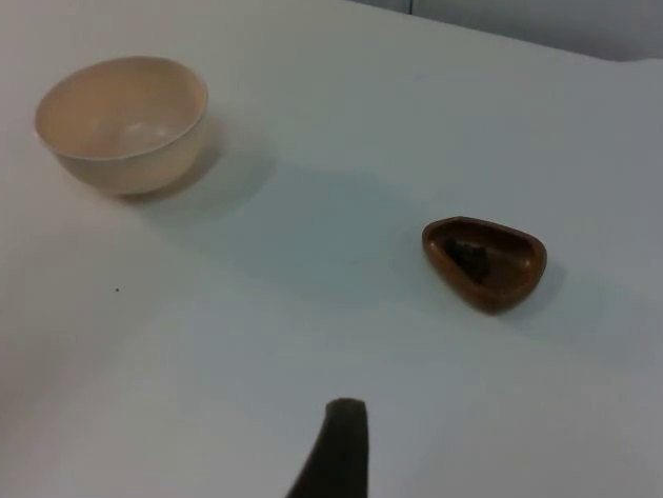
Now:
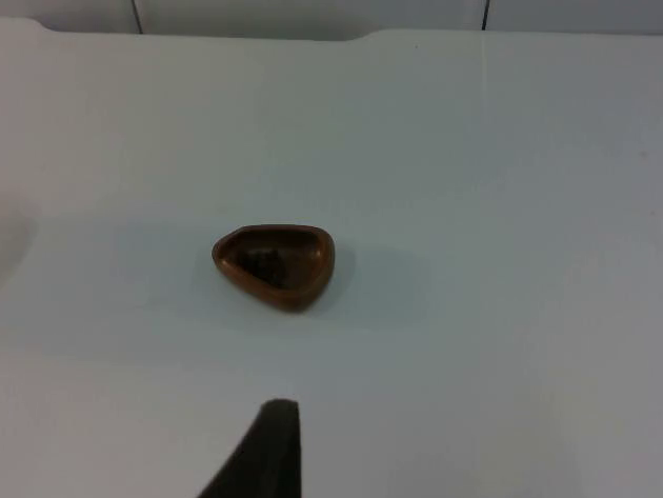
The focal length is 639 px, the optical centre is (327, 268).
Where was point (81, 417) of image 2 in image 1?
[272, 344]
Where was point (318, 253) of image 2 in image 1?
[527, 262]
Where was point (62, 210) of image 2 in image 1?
[299, 161]
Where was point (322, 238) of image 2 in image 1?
[536, 249]
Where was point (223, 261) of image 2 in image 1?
[432, 243]
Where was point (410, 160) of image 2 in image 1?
[652, 196]
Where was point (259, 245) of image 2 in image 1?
[470, 239]
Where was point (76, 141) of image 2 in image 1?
[325, 103]
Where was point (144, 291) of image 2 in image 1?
[352, 251]
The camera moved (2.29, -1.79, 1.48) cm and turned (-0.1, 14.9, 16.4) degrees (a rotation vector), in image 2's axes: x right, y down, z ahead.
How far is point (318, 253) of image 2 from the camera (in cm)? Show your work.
In image 1: (527, 262)
Lens distortion: small
Without the rotation = (527, 262) rotated by (0.1, -14.9, -16.4) degrees = (347, 230)
Disparity in x = 347 − 318 = 29 px
Pixels from centre = 347 − 327 = 20 px
Depth = (focal length × move right − pixels from centre × move ahead) ÷ disparity = (639 × 2.29 − 20 × 1.48) ÷ 29 = (1463.31 − 29.6) ÷ 29 = 1433.71 ÷ 29 = 49.4 cm
